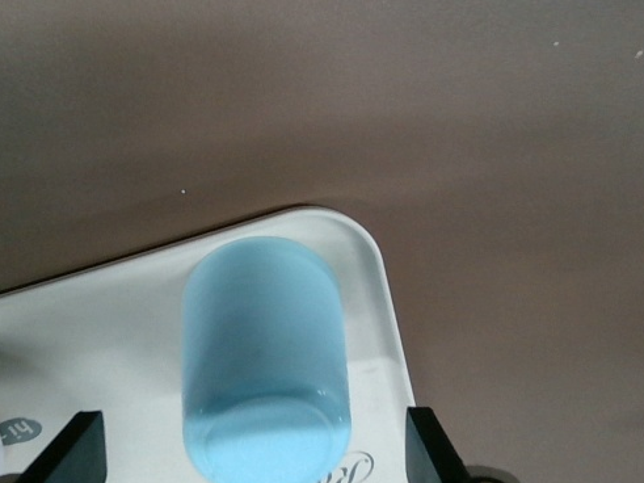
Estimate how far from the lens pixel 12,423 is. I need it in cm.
It's roughly 24.8 centimetres from the lens.
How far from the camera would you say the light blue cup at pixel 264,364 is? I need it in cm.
Around 16.7 centimetres.
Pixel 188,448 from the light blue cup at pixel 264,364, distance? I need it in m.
Straight line: 0.037 metres.
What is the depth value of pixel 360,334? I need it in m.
It's roughly 0.258 metres from the lens.
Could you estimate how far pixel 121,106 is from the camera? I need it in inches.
Somewhere near 7.8 inches.
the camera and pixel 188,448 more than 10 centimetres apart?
yes
